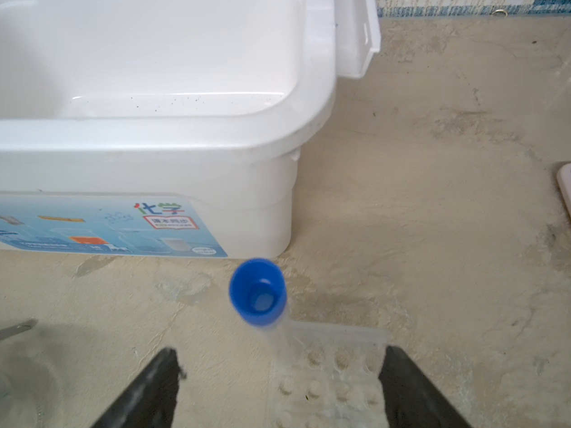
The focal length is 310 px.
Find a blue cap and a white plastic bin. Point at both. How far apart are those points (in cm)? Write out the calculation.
Blue cap: pixel (256, 290), depth ≈ 8.8 cm
White plastic bin: pixel (93, 80), depth ≈ 34.7 cm
Gap across the image ≈ 25.2 cm
Depth gap = 34.7 - 8.8 = 25.9 cm
Straight-line distance = sqrt(gap across the image^2 + depth gap^2) = sqrt(25.2^2 + 25.9^2) = 36.1 cm
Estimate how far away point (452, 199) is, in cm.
27.3
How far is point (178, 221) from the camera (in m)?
0.183
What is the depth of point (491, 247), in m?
0.250
